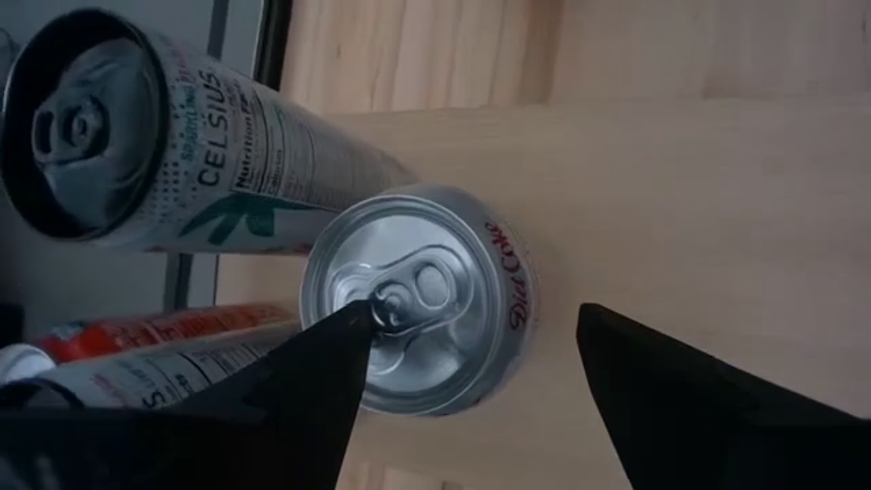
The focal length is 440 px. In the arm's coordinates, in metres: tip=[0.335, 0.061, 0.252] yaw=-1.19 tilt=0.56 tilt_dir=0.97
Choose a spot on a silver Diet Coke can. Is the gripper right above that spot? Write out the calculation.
Silver Diet Coke can: at (414, 300)
Going straight down, the gripper lands at: (479, 325)
Error right in the image ≈ -0.016 m
Error up in the image ≈ 0.006 m
Image right, in the arm's axes = (cos(yaw), sin(yaw)) = (cos(-1.19), sin(-1.19)) = (0.372, -0.928)
Image up, in the arm's axes = (-sin(yaw), cos(yaw)) = (0.928, 0.372)
Move = error right · image right + error up · image up = -0.016 · (0.372, -0.928) + 0.006 · (0.928, 0.372) = (0.000, 0.017) m
New position = tip + move = (0.335, 0.061) + (0.000, 0.017) = (0.335, 0.078) m
Length of the move = √(0.000² + 0.017²) = 0.017 m
Lined up (within 0.02 m)? 0.017 < 0.02, so yes
